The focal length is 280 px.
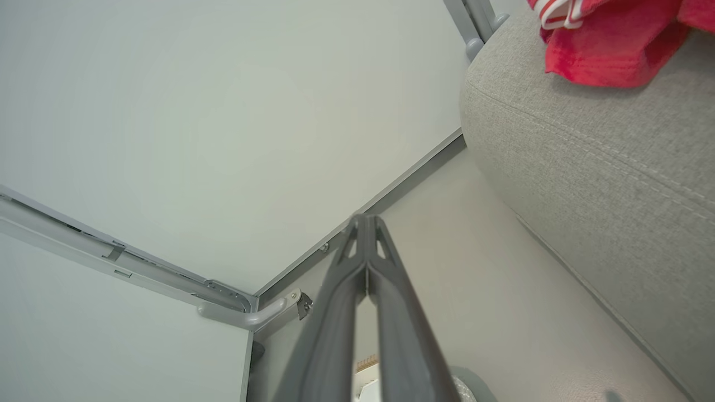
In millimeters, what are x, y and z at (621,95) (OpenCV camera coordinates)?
(181, -72, 179)

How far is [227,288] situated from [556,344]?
0.87 metres

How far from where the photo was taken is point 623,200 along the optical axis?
175 mm

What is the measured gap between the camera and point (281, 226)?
0.78m

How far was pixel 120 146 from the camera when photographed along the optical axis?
57.3 cm

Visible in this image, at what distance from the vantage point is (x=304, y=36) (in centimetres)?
52.2

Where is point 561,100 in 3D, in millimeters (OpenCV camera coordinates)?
(168, -82, 219)

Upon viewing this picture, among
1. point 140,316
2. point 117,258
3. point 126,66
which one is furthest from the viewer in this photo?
point 117,258

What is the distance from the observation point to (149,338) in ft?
1.98

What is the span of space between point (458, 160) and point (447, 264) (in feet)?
0.98

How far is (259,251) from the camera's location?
0.82 m

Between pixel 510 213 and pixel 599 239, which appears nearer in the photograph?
pixel 599 239

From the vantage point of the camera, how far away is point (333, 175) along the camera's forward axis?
2.333 feet

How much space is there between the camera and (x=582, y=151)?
199 mm

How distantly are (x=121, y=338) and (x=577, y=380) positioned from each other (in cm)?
82.8

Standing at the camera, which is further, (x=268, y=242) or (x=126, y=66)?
(x=268, y=242)

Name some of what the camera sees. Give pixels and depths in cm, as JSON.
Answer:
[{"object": "seat", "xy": [591, 157], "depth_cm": 19.3}]

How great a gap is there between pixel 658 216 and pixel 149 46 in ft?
2.33
